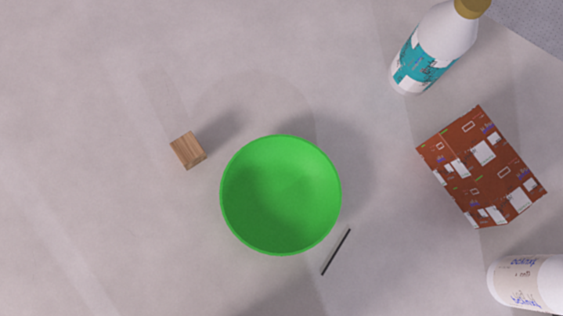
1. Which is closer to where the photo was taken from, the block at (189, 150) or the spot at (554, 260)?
the spot at (554, 260)
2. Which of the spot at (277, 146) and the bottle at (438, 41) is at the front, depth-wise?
the bottle at (438, 41)
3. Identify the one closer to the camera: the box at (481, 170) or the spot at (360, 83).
the box at (481, 170)
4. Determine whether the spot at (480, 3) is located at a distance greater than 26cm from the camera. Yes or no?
yes
